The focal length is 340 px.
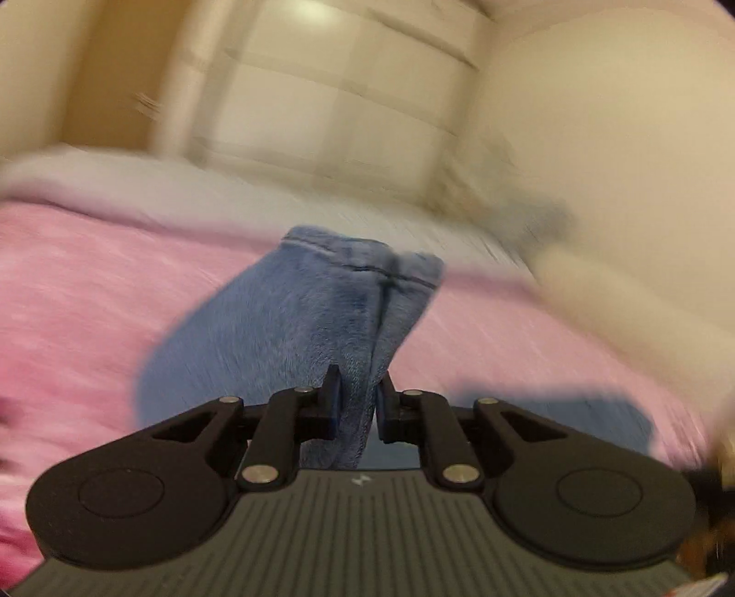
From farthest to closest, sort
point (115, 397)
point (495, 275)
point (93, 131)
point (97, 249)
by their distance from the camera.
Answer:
point (93, 131) → point (495, 275) → point (97, 249) → point (115, 397)

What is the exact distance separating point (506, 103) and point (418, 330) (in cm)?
203.1

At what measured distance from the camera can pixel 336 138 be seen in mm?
2165

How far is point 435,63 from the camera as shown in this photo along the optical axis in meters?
2.10

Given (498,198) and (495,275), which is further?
(498,198)

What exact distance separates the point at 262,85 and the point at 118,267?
1.85m

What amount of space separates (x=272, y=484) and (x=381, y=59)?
101.11 inches

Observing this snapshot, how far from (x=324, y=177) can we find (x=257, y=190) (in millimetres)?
1258

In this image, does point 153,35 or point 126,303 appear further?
point 153,35

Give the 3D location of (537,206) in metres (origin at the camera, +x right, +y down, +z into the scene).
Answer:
(0.838, -0.416, 1.457)

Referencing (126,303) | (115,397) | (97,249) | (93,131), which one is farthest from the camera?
(93,131)

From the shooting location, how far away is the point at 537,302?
4.321 feet

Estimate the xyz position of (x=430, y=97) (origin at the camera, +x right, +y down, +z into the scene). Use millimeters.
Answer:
(496, -1452, 2207)

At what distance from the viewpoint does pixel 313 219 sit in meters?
1.02

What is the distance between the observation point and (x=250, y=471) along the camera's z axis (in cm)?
6.0

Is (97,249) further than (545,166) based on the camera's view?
No

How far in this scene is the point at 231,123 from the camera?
191.2cm

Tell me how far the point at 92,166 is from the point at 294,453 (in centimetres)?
117.6

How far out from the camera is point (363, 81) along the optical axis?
204.0cm

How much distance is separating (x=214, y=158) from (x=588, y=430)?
2319mm

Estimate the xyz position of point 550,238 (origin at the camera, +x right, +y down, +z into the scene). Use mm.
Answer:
(885, -260, 1436)

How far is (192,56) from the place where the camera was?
5.289 feet

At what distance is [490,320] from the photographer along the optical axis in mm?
944
